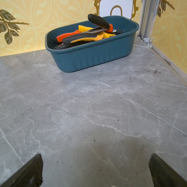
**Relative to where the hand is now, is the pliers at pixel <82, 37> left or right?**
Looks like left.

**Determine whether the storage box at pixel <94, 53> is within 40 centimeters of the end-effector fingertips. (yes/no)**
Yes.

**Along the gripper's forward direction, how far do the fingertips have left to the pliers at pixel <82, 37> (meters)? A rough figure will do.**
Looks like 0.25 meters.

